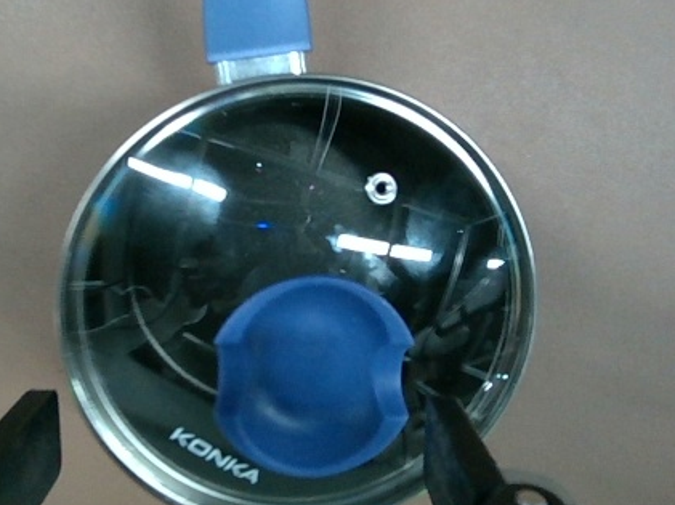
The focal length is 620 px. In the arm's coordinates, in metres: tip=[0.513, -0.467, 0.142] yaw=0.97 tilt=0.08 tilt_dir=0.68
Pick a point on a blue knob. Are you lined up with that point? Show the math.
Blue knob: pixel (315, 374)
Where the gripper would land: (242, 413)
Offset right in the image ≈ 0.020 m
Offset up in the image ≈ 0.009 m
Image right, in the arm's axes = (cos(yaw), sin(yaw)) = (cos(0.97), sin(0.97)) = (0.565, 0.825)
Image up, in the arm's axes = (-sin(yaw), cos(yaw)) = (-0.825, 0.565)
Move = offset right × image right + offset up × image up = 0.020 × (0.565, 0.825) + 0.009 × (-0.825, 0.565) = (0.004, 0.022) m
Target = tip + move = (0.513, -0.467) + (0.004, 0.022) = (0.517, -0.445) m
Distance to move = √(0.004² + 0.022²) = 0.022 m
Lined up (within 0.02 m)? 0.022 ≥ 0.02, so no
